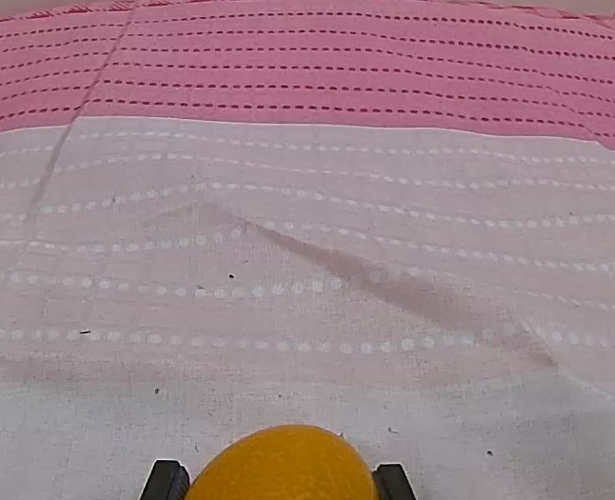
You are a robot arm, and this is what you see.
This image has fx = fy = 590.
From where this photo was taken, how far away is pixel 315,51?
28.3 centimetres or so.
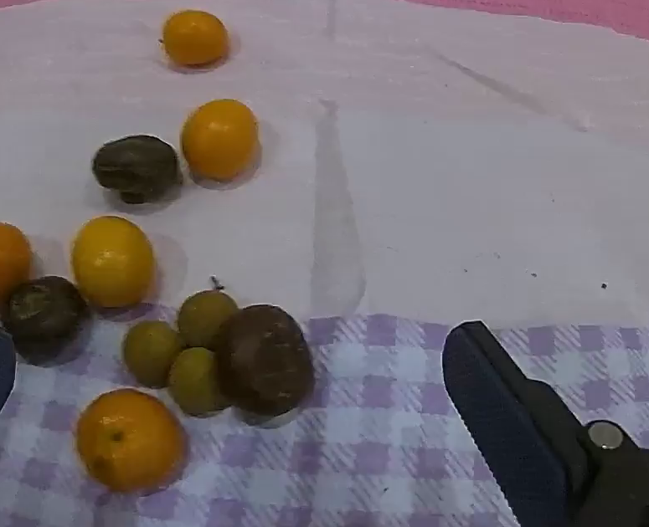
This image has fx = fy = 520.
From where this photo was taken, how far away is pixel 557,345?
21.6 centimetres or so.
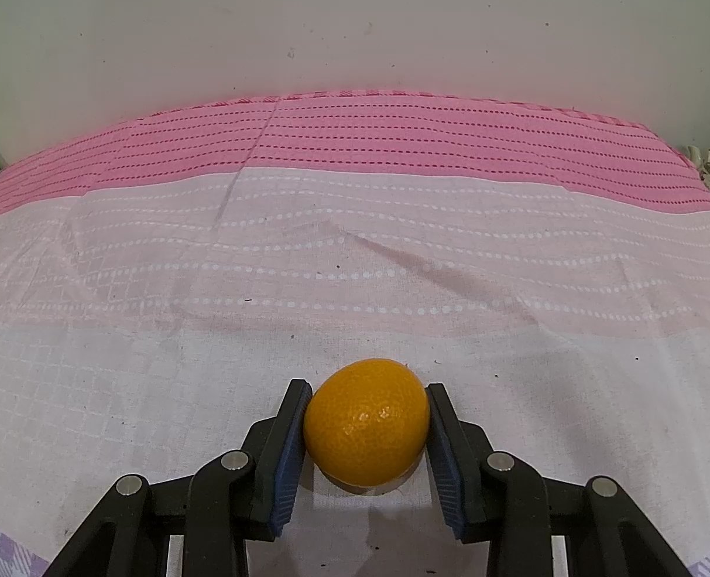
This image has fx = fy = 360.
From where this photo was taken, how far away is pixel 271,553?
8.8 centimetres or so.
